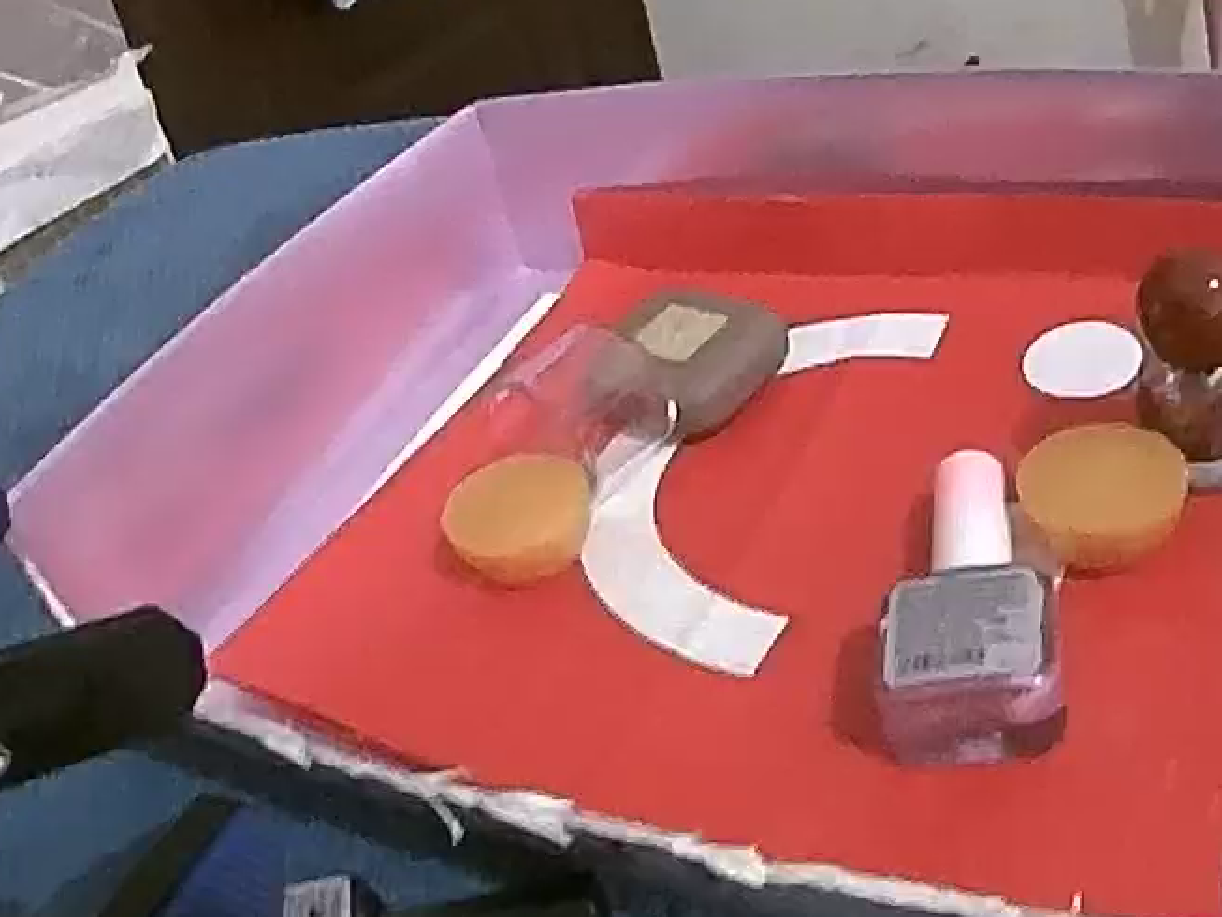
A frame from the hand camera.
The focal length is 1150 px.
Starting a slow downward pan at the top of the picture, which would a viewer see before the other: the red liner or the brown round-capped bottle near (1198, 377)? The brown round-capped bottle.
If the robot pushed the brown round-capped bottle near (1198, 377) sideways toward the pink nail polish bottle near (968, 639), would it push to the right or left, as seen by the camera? Left.
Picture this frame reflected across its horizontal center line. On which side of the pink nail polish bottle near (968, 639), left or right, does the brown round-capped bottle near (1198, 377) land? Right.
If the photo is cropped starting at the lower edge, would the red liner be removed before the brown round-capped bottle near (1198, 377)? Yes.
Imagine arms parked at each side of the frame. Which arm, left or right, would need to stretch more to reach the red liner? Left.
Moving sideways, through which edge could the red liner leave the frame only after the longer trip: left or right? Left.
